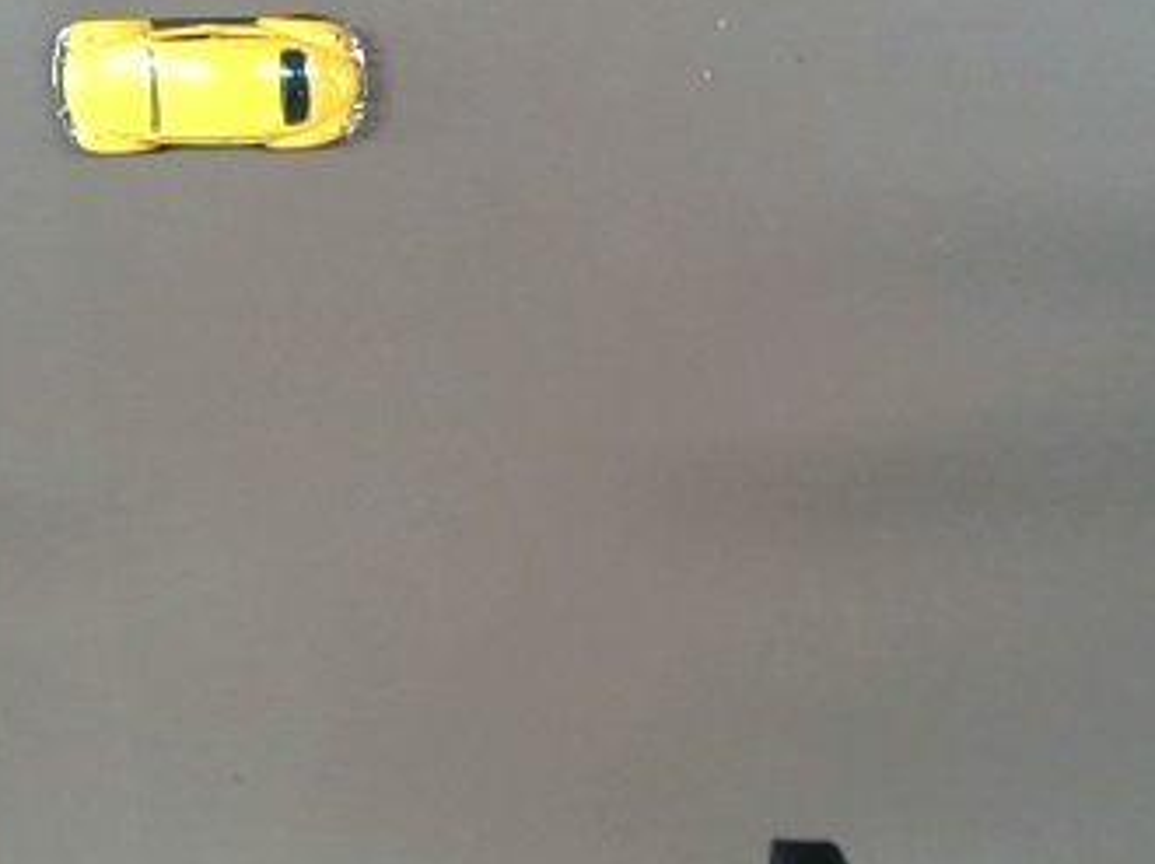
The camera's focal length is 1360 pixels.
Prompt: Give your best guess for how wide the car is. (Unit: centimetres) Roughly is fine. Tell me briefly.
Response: I'd say 4 cm.

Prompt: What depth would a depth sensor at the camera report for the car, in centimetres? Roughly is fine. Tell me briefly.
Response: Looks like 47 cm.

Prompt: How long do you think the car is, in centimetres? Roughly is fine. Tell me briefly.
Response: It's 11 cm long.

